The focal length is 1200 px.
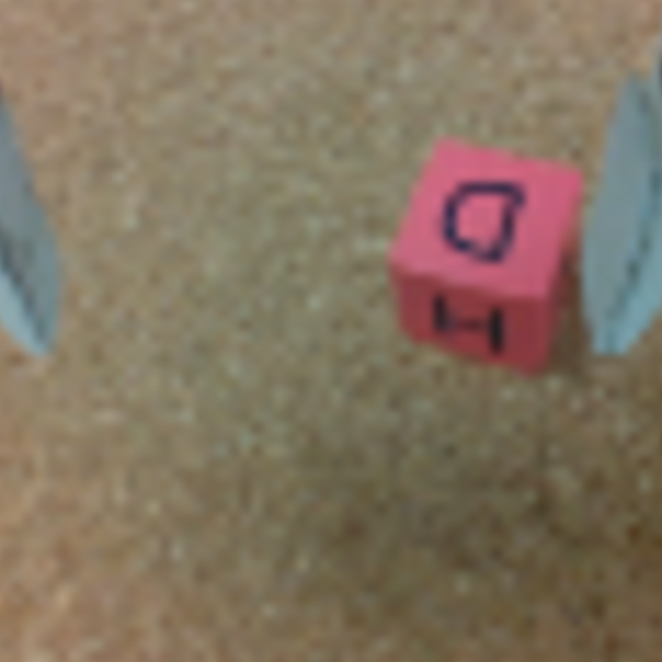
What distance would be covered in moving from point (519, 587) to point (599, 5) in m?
0.161

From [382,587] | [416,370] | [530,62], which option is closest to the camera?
[382,587]

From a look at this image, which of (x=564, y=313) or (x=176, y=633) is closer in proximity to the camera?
(x=176, y=633)

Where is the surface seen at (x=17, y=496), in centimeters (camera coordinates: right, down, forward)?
(-7.1, 3.7, 27.5)

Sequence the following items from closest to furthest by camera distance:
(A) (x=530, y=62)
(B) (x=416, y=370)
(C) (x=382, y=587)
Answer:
(C) (x=382, y=587)
(B) (x=416, y=370)
(A) (x=530, y=62)

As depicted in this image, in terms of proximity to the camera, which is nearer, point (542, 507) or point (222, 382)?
point (542, 507)

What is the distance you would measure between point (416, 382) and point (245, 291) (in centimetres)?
4.9

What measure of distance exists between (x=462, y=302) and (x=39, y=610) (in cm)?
11.2

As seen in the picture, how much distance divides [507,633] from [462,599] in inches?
0.46

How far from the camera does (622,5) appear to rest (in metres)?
0.321

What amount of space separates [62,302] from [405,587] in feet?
0.361

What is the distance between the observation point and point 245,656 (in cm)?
25.3

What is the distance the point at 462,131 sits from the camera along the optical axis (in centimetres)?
30.8

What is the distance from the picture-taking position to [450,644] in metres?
0.249

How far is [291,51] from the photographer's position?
0.326m

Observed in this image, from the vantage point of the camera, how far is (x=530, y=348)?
0.264 meters

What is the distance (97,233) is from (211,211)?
2.9 centimetres

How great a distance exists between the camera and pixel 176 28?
13.14 inches

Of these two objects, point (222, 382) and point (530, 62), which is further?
point (530, 62)

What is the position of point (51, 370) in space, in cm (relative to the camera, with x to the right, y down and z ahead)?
(-6.7, 0.9, 28.9)

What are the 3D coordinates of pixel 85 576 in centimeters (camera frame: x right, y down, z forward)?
(-5.3, 5.3, 26.4)

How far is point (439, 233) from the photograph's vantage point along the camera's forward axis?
10.06 inches

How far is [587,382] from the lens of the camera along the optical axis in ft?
0.894
